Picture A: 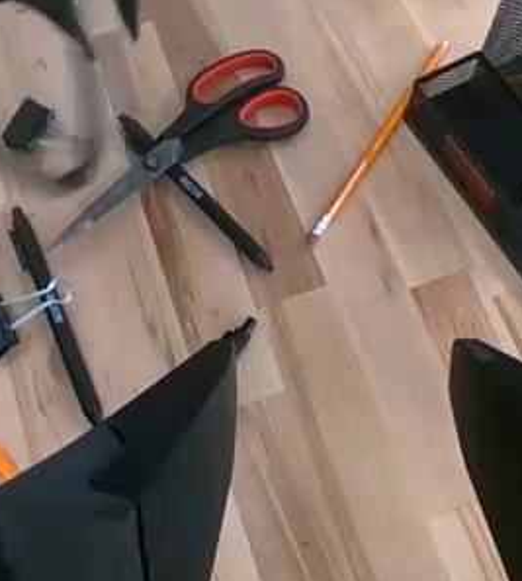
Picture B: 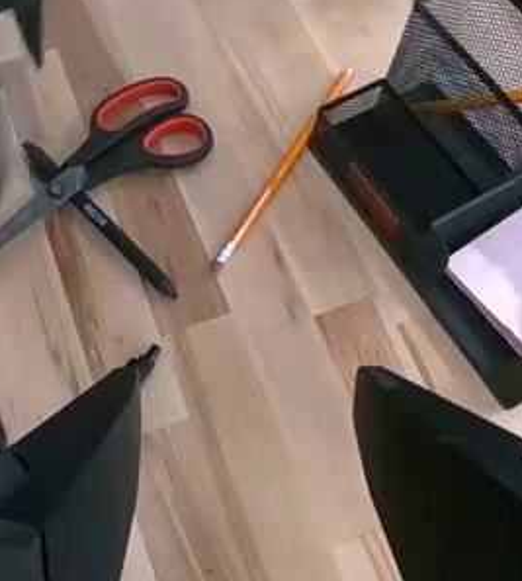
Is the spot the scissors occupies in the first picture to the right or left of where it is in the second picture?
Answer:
Right.
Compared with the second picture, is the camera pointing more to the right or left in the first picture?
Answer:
Left.
